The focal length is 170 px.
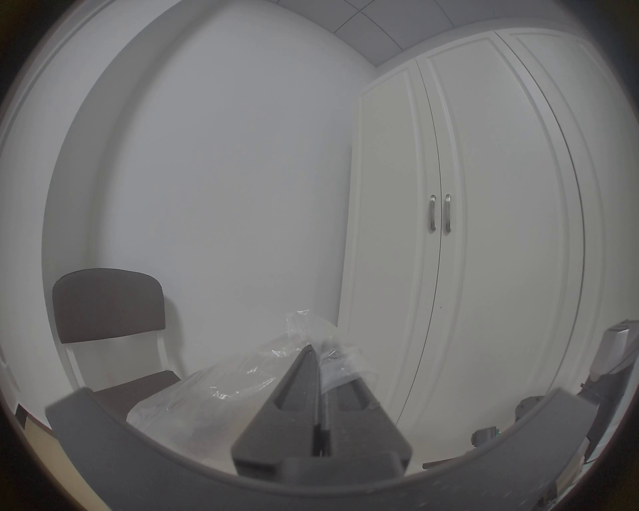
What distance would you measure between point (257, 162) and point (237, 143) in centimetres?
13.1

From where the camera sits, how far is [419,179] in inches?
18.01

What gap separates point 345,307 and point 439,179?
560mm

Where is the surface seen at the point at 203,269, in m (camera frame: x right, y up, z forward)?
(-0.470, -0.057, 0.624)

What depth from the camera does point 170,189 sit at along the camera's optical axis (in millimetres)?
515

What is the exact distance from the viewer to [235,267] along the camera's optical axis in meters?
0.707

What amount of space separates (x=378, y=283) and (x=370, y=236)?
6.70 inches

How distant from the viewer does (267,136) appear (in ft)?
2.136

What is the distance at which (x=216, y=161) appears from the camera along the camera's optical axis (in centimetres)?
61.3

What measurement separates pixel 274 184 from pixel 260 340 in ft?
2.531

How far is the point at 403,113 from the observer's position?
1.340 ft

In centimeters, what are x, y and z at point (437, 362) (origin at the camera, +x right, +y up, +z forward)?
(33.8, -30.4, 37.7)

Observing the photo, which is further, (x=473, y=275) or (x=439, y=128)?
(x=439, y=128)

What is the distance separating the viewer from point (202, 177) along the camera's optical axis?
1.926ft

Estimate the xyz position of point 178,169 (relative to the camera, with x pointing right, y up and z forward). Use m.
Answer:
(-0.557, 0.343, 0.524)

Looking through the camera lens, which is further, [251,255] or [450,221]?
[251,255]

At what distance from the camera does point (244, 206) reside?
0.711 metres

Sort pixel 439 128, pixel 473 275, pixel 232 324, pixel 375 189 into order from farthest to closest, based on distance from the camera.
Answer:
pixel 232 324 → pixel 375 189 → pixel 439 128 → pixel 473 275

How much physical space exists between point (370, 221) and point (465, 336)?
0.475m

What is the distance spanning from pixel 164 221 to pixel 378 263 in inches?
32.03

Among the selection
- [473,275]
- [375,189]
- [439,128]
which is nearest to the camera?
[473,275]

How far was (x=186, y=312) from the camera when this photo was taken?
578 millimetres

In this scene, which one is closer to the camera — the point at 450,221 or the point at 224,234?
the point at 450,221
